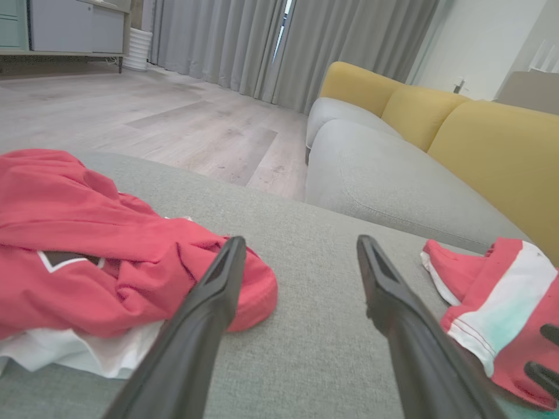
distance camera to the curtains seen at (335, 46): 318.6 centimetres.
point (474, 334) z distance from camera: 20.1 centimetres.
farther item, point (510, 350) vs point (58, 304): Point (510, 350).
